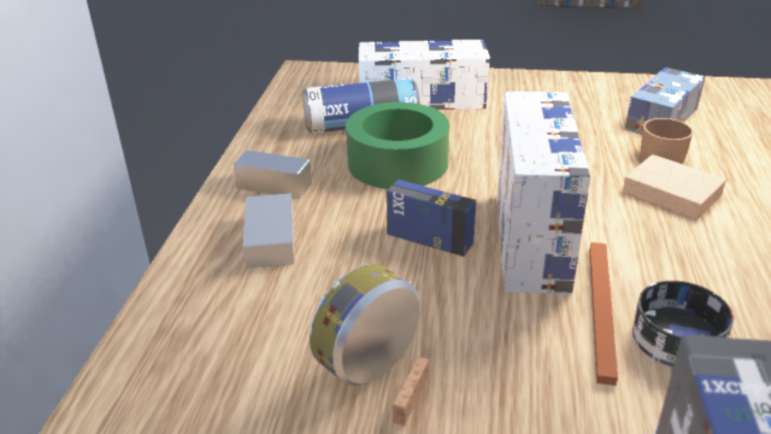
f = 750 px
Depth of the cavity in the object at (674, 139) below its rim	0.034 m
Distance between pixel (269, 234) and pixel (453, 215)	0.166 m
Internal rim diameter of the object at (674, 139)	0.048 m
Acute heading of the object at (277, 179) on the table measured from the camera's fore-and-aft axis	71 deg
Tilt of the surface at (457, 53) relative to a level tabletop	2 deg
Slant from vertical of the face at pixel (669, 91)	90 deg
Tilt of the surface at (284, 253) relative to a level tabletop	90 deg
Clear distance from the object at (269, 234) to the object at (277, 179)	0.028 m
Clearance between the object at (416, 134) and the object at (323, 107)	0.018 m
